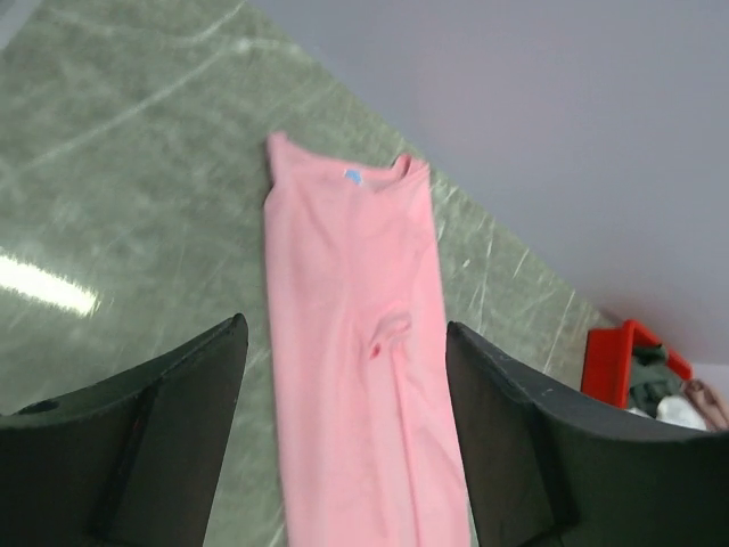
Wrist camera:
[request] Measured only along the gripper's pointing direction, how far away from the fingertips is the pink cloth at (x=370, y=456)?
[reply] Around 73 millimetres forward.
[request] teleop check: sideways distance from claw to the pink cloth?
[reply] Maybe 13 millimetres right.
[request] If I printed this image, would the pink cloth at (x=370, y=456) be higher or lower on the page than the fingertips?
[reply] The pink cloth at (x=370, y=456) is lower in the image.
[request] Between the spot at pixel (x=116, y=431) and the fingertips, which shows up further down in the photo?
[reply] In the photo, the spot at pixel (x=116, y=431) appears further down.
